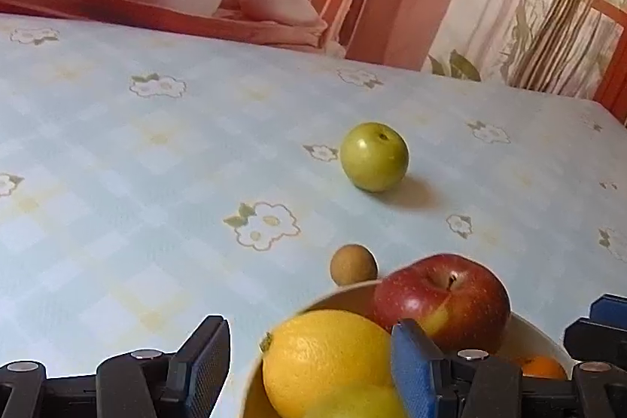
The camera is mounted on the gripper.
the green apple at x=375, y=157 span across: 1.8 inches
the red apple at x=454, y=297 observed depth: 9.7 inches
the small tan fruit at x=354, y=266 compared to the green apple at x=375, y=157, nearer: the small tan fruit
